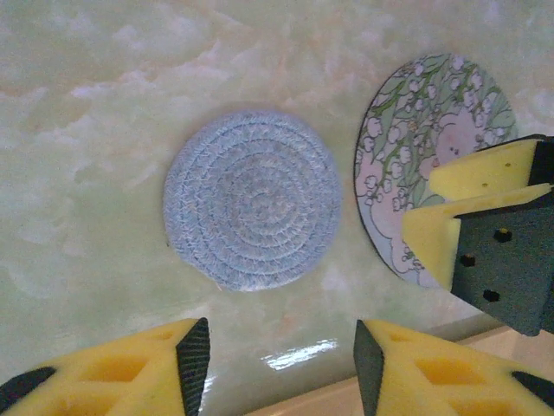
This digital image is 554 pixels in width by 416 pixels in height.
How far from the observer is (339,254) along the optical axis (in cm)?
22.9

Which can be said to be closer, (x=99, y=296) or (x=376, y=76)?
(x=99, y=296)

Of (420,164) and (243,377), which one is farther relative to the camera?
(420,164)

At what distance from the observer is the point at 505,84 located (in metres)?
0.285

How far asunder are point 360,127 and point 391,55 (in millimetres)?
56

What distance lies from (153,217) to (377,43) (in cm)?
18.2

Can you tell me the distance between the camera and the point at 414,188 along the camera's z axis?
25.0 cm

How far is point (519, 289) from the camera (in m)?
0.133

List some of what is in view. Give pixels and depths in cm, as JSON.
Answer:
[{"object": "blue coaster", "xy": [253, 199], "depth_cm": 19.4}]

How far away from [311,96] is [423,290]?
0.172 meters

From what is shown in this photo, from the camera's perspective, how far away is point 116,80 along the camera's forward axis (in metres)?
0.165

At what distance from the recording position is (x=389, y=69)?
0.233 m

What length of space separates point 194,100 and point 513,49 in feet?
0.909

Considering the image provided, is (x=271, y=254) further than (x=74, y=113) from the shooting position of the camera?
Yes

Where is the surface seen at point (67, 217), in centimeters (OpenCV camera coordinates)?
(-10.0, 0.5, 16.1)

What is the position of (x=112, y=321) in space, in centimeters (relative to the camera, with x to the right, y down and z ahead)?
(-8.4, 5.9, 17.3)

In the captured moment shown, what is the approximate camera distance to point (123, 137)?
168 millimetres

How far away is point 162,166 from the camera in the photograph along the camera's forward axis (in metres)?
0.177
